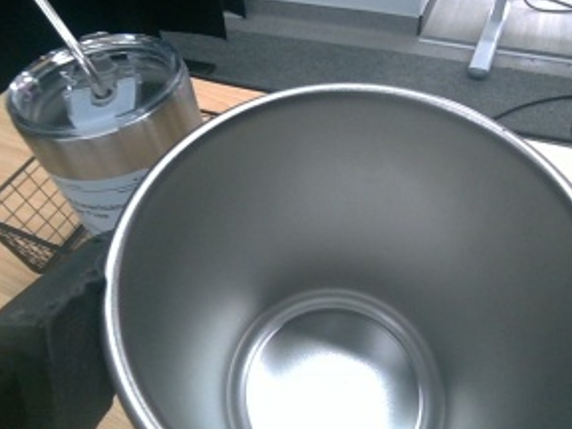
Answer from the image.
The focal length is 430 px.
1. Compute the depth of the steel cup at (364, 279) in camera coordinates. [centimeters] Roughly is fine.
11 cm.
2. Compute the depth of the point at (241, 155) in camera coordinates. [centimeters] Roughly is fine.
9 cm.
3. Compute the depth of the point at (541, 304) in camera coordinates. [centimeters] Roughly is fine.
8 cm.
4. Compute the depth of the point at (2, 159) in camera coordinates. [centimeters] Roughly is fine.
46 cm.
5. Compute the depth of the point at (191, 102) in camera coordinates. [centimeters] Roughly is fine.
23 cm.
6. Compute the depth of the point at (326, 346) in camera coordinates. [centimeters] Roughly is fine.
11 cm.
